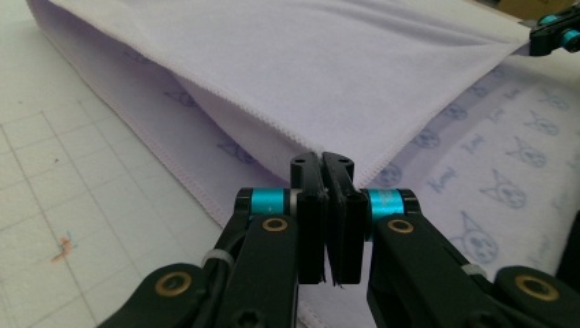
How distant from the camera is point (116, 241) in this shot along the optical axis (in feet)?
0.434

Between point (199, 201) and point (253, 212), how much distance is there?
0.077 m

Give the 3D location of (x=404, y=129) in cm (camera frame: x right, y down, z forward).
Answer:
(7.8, -2.4, 20.2)

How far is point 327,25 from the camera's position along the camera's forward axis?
300 mm

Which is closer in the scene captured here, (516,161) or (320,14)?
(516,161)

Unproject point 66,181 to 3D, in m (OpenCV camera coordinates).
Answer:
(-0.113, 0.009, 0.149)

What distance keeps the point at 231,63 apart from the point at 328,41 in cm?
10.0

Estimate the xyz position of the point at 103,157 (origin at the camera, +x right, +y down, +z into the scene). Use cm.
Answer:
(-10.2, -0.3, 16.2)

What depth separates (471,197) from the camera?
17.8cm

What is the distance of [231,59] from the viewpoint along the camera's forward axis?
239 mm

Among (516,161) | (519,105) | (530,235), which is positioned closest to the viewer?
(530,235)

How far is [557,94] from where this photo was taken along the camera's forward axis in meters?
0.287

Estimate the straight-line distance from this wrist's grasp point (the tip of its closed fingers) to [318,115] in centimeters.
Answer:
10.3

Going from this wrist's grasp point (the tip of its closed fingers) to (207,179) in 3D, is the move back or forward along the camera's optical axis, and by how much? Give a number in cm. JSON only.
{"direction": "forward", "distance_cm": 4.8}

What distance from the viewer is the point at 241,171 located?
0.170 m

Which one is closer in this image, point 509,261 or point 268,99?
point 509,261

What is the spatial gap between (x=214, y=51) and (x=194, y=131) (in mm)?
93

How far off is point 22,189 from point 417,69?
0.290 meters

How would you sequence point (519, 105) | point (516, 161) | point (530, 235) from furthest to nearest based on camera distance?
point (519, 105) → point (516, 161) → point (530, 235)

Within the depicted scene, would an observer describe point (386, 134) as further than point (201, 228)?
Yes

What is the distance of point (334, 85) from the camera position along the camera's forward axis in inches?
9.19

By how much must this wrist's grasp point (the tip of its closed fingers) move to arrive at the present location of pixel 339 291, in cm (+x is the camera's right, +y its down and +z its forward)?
(1.2, 4.9, 1.7)

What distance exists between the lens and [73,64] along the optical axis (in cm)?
21.0

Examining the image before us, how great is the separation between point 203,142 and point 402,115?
0.462ft

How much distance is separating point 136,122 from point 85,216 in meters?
0.068

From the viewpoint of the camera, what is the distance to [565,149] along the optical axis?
8.92 inches

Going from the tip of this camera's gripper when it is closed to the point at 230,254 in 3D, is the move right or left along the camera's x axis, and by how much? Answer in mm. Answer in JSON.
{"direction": "left", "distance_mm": 23}
